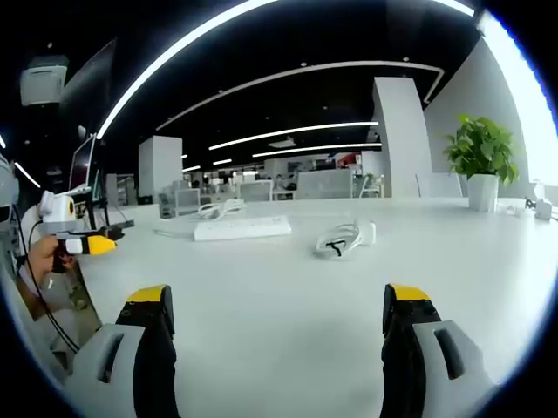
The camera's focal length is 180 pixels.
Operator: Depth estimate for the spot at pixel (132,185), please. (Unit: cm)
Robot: around 420.2 centimetres
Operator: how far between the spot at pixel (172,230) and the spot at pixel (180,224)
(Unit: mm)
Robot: around 94 millimetres
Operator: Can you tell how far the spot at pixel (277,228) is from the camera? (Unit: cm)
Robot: around 38.8 centimetres
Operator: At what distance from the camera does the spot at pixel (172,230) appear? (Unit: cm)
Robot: around 49.3 centimetres
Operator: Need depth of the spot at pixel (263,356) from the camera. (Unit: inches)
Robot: around 3.5 inches
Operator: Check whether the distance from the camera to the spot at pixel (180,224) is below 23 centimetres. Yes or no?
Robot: no
